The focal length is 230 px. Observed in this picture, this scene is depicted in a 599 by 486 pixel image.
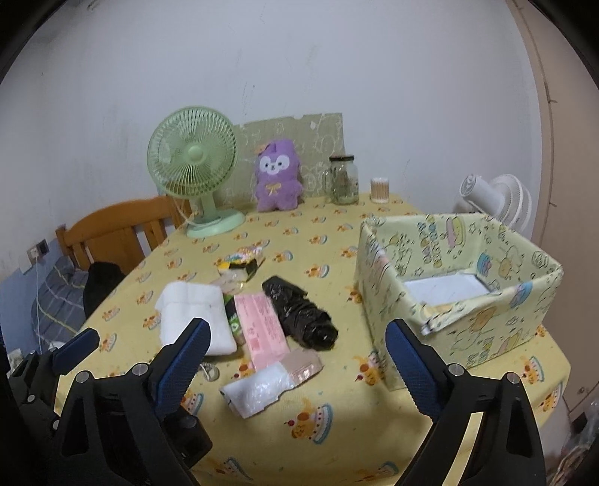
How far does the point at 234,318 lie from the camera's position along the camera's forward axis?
0.809 feet

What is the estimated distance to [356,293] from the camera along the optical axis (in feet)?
0.957

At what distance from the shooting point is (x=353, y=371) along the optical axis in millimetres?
190

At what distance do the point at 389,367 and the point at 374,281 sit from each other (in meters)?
0.073

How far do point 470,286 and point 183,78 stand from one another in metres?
0.935

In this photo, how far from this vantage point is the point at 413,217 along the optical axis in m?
0.239

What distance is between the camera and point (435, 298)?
24.1 cm

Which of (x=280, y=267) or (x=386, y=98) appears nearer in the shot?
(x=280, y=267)

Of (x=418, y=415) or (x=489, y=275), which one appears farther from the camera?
(x=489, y=275)

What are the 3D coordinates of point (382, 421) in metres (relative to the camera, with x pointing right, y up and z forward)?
(0.067, -0.130, 0.140)

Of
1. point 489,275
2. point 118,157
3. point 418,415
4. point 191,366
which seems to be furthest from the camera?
point 118,157

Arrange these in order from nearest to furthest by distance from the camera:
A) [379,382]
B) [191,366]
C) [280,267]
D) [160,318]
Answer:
[191,366], [379,382], [160,318], [280,267]

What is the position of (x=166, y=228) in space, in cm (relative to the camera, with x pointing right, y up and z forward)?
(-50.6, 11.0, 78.5)

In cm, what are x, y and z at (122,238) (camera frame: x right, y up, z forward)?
(-74.9, 8.2, 77.7)

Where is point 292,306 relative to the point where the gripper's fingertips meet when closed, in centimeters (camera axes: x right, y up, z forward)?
(-0.7, -1.5, 11.2)

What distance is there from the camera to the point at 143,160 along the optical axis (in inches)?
25.87

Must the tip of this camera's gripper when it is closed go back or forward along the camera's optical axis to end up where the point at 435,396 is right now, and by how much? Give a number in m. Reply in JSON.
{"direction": "back", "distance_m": 0.072}

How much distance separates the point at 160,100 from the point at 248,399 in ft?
2.919

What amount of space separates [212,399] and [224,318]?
8.6 cm

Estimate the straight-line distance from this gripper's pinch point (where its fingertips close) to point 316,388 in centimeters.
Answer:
9.5

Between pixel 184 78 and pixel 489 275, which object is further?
pixel 184 78

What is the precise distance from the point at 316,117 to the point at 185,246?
0.535m

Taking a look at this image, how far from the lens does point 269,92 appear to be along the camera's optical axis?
0.579 meters

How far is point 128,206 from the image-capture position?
2.339 feet

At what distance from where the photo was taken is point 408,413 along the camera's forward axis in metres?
0.140

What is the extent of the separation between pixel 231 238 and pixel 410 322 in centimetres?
46.3

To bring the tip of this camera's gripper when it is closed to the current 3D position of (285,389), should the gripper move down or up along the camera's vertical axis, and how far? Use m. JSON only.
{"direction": "down", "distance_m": 0.076}
